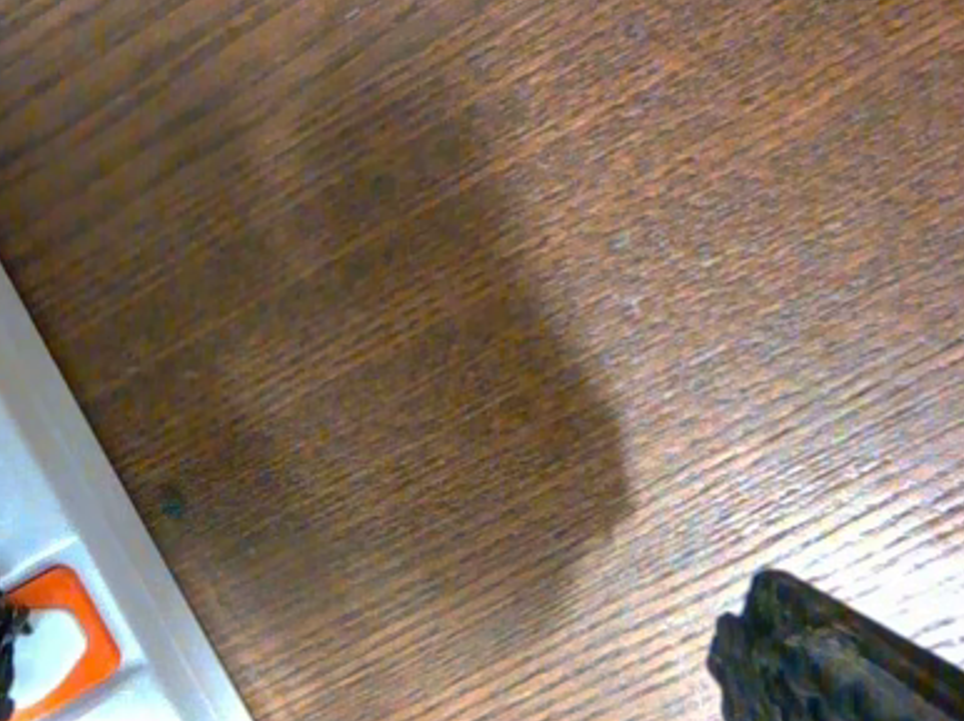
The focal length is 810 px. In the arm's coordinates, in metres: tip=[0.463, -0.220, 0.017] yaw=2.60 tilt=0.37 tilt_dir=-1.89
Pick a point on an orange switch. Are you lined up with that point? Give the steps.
Orange switch: pixel (58, 634)
Where the gripper would land: (385, 535)
Gap right in the image ≈ -0.039 m
Gap up in the image ≈ -0.007 m
Image right, in the arm's axes = (cos(yaw), sin(yaw)) = (cos(2.60), sin(2.60)) = (-0.857, 0.516)
Image up, in the arm's axes = (-sin(yaw), cos(yaw)) = (-0.516, -0.857)
Move = gap right × image right + gap up × image up = -0.039 × (-0.857, 0.516) + (-0.007) × (-0.516, -0.857) = (0.037, -0.014) m
Goal = tip + move = (0.463, -0.220) + (0.037, -0.014) = (0.500, -0.234) m
Distance to move = √(0.037² + (-0.014)²) = 0.040 m
Lined up (within 0.02 m)? 0.040 ≥ 0.02, so no
